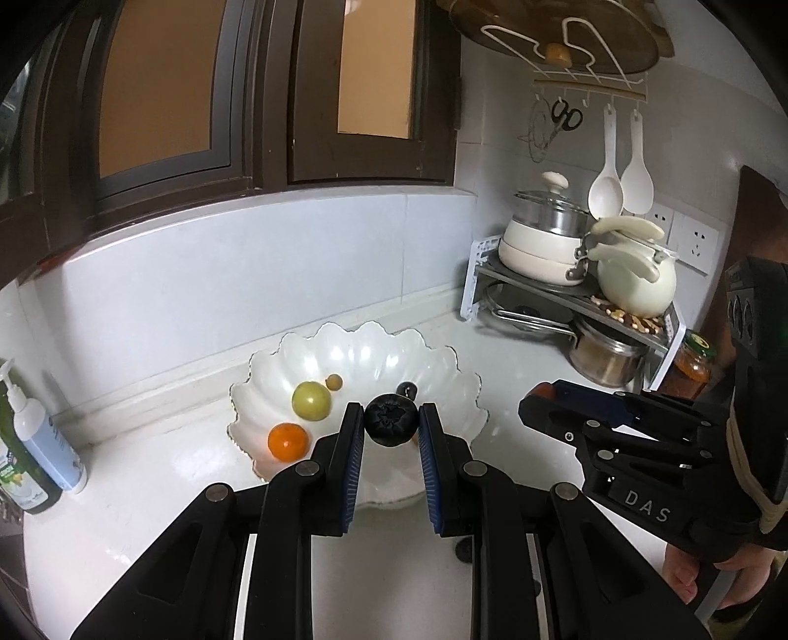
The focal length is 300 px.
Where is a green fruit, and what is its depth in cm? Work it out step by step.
Pixel: (310, 401)
Opposite edges: (291, 401), (331, 401)
Span in pixels = 331 - 291 = 40 px
Actual span ≈ 4.7 cm
Distance from the camera = focal length * actual span / span in pixels = 300 * 4.7 / 40 = 35.2 cm
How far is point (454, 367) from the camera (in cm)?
37.7
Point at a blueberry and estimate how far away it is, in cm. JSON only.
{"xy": [389, 422], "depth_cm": 11.5}
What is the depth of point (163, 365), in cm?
31.9
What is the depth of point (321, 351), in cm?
41.7
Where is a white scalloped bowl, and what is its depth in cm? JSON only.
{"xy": [424, 354], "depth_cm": 41.0}
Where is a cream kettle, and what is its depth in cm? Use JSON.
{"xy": [635, 274], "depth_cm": 34.2}
